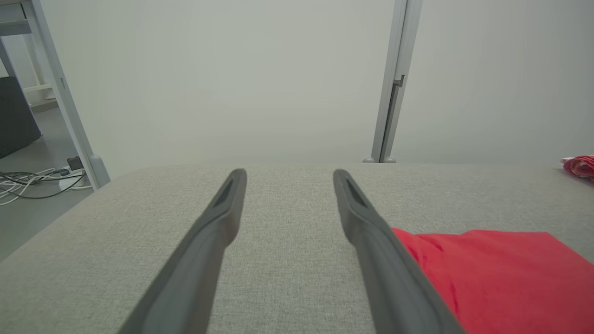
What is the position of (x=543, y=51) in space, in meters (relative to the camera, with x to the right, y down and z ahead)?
(0.692, -0.306, 0.590)

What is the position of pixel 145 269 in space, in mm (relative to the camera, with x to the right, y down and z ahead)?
(-159, 115, 235)

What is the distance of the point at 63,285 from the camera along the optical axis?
0.712 ft

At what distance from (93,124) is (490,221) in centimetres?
108.2

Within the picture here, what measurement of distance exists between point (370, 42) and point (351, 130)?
0.253 metres

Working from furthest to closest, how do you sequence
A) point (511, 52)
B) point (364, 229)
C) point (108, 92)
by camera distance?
point (108, 92) → point (511, 52) → point (364, 229)

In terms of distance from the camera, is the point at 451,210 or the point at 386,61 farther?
the point at 386,61

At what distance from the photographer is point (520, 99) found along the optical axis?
65.3cm

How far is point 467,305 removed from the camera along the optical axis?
16.9 cm

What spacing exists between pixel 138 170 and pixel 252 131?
34.5 centimetres

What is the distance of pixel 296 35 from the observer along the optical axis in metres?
0.610

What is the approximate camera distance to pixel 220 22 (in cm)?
60.3

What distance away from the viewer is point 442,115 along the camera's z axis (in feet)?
2.268

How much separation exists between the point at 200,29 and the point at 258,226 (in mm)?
591

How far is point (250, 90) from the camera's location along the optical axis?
683 mm

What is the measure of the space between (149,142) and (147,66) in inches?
10.13

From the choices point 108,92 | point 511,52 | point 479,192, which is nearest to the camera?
point 479,192

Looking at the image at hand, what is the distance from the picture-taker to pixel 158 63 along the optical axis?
2.160ft

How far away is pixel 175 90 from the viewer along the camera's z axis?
69.3 cm

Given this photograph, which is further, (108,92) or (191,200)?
(108,92)

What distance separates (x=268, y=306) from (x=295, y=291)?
0.027m

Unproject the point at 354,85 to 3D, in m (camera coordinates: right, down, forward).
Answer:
(0.170, -0.222, 0.662)

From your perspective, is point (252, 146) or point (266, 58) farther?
point (252, 146)
